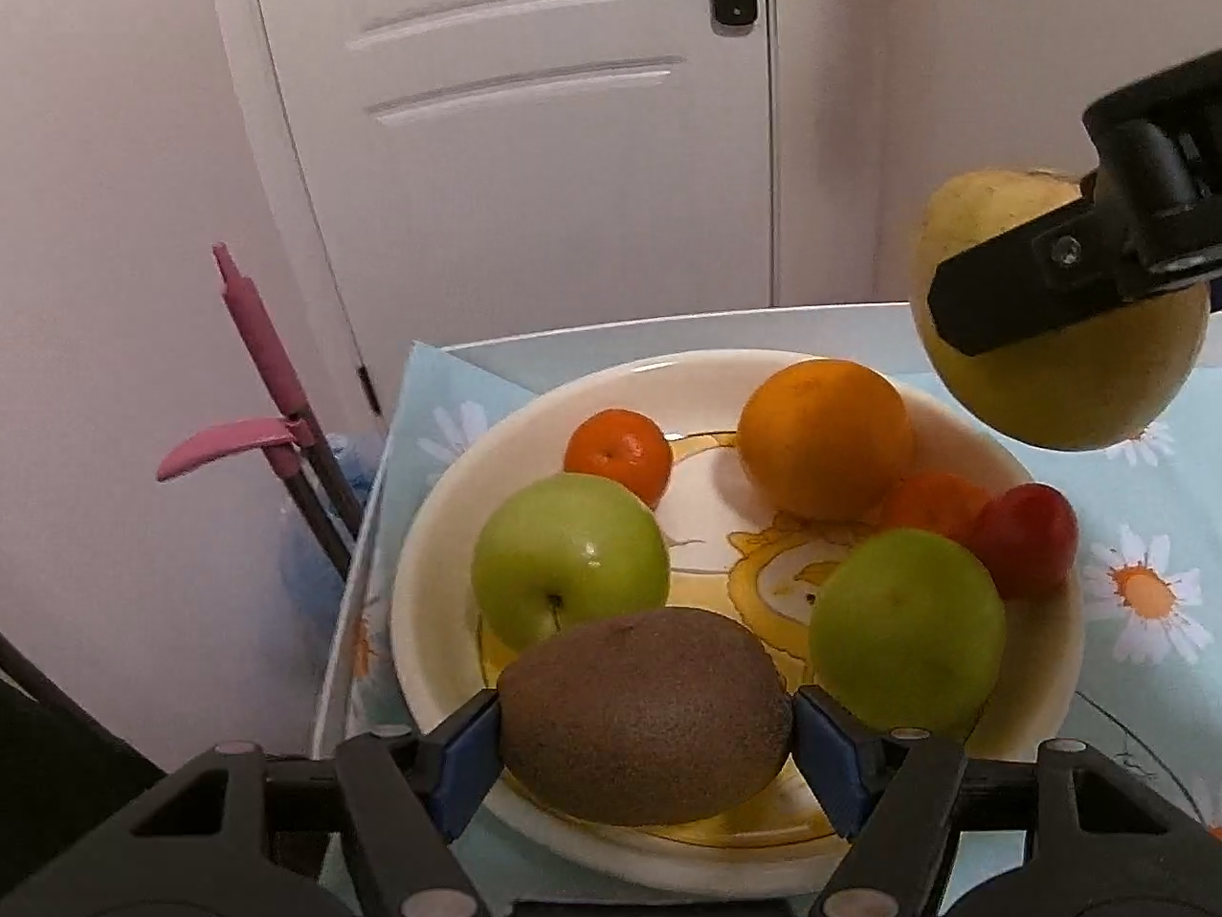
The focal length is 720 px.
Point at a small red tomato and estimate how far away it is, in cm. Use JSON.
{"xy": [1027, 529], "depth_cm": 16.9}
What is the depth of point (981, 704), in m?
0.16
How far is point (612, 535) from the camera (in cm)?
18.1
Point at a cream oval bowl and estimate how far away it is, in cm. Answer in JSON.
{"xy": [718, 525], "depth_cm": 24.0}
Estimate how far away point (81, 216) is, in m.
0.51
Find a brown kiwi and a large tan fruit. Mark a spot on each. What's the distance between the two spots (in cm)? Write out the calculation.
Brown kiwi: pixel (659, 715), depth ≈ 12.4 cm
Large tan fruit: pixel (1085, 387), depth ≈ 11.5 cm
Difference in the image plane ≈ 10.1 cm
Depth difference = 12.4 − 11.5 = 0.9 cm
Straight-line distance = √(difference in the image plane² + depth difference²) = √(10.1² + 0.9²) = 10.1 cm
